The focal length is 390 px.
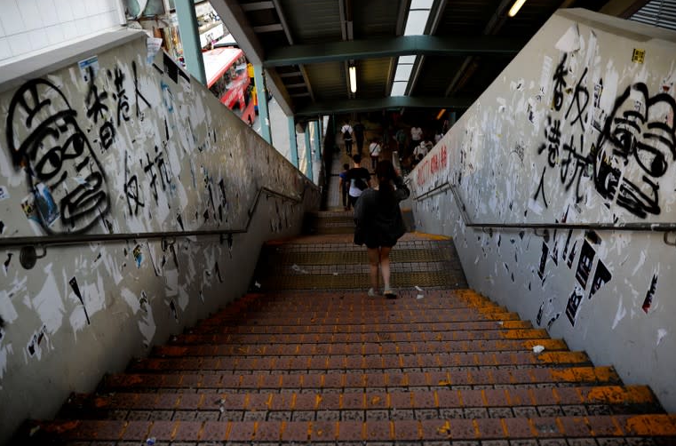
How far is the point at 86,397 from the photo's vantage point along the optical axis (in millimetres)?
2067

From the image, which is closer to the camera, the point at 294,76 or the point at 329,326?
the point at 329,326

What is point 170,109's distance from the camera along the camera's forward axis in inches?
129

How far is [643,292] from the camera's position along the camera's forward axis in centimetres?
205

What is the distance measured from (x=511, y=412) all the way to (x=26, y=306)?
2316mm

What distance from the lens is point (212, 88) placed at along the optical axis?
19.4 metres

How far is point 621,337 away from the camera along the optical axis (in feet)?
7.30

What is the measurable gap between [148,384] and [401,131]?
1765 cm

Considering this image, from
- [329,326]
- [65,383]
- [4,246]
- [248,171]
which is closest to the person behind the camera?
[4,246]

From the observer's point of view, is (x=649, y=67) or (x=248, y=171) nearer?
(x=649, y=67)

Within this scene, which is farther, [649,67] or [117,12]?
[117,12]

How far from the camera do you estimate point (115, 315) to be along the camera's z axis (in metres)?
2.41

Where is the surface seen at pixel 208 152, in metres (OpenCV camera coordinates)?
(-1.33, -0.72, 4.04)

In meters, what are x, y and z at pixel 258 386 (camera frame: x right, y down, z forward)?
(-0.46, 0.94, 2.26)

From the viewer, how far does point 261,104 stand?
32.1ft

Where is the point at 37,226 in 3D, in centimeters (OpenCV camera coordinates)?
(-141, 1, 185)

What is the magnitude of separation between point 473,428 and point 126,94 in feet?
9.26

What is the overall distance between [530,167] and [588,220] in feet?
3.26

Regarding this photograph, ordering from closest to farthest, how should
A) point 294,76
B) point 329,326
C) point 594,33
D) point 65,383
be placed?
point 65,383
point 594,33
point 329,326
point 294,76

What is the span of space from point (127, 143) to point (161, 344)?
1.47m

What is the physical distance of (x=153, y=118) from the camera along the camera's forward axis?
117 inches

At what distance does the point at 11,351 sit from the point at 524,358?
2775mm

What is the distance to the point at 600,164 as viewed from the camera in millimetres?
2464
